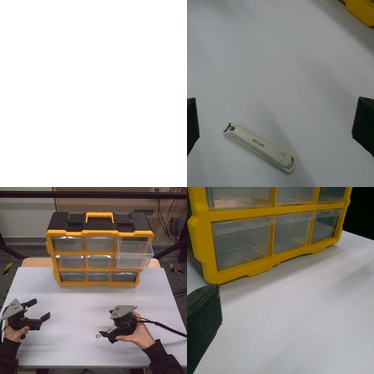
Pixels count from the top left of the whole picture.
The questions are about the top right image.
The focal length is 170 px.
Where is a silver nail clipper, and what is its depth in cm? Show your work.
Position in the image: (261, 149)
Edges: (227, 126), (295, 166)
Size in pixels = sqrt((295 - 227)**2 + (166 - 126)**2) = 79 px
Actual size ~ 7.2 cm
Depth = focal length * actual size / size in pixels = 170 * 7.2 / 79 = 15.5 cm
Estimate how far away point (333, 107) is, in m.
0.187
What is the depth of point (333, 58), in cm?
22.5
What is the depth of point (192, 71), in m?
0.207
